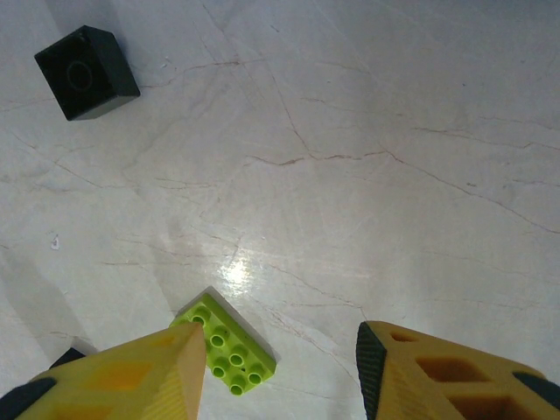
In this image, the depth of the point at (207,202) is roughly nineteen centimetres.
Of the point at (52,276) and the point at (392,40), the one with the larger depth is the point at (52,276).
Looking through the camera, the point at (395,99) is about sixteen centimetres away.
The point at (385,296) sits nineteen centimetres from the camera.
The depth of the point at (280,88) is sixteen centimetres.
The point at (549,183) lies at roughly fifteen centimetres from the camera.
